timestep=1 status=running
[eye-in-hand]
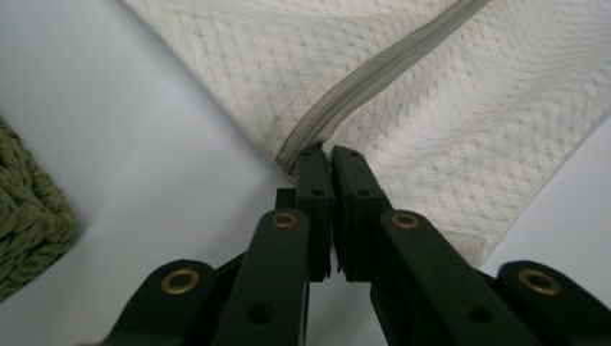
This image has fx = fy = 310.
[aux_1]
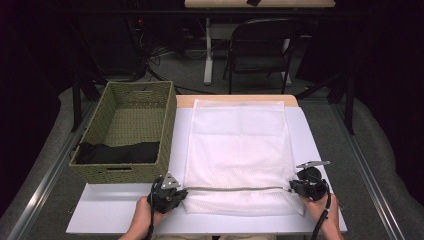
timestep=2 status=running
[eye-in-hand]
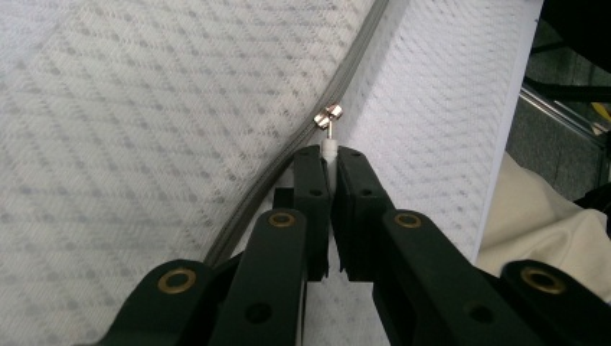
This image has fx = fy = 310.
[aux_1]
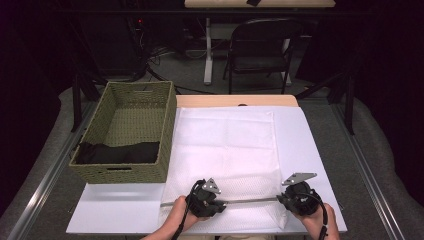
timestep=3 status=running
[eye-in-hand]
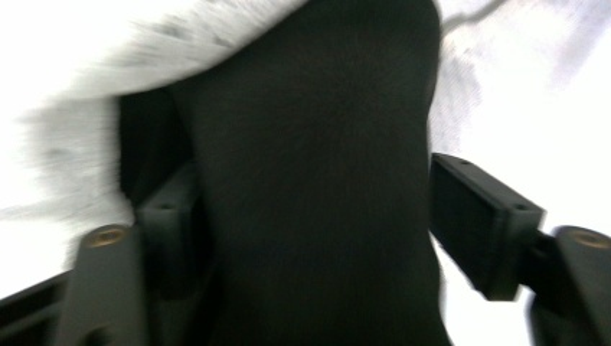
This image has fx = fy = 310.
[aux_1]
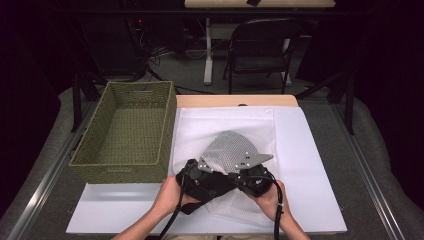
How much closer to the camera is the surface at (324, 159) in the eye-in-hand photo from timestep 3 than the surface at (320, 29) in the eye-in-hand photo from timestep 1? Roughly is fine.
0.05 m

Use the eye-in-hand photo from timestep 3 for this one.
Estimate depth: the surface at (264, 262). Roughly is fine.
0.07 m

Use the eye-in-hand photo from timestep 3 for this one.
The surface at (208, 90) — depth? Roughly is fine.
0.08 m

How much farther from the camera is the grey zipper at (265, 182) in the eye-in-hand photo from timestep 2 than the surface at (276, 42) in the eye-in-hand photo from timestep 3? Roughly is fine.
0.03 m

